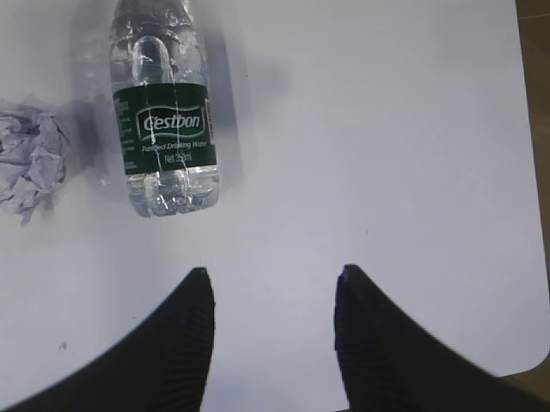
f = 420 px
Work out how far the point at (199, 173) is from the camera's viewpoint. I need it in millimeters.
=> 273
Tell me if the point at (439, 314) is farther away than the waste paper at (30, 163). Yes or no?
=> Yes.
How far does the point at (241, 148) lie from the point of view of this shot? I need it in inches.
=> 12.7
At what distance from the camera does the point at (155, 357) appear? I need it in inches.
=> 2.9
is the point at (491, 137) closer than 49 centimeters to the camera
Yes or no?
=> Yes.
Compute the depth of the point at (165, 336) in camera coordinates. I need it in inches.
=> 3.2
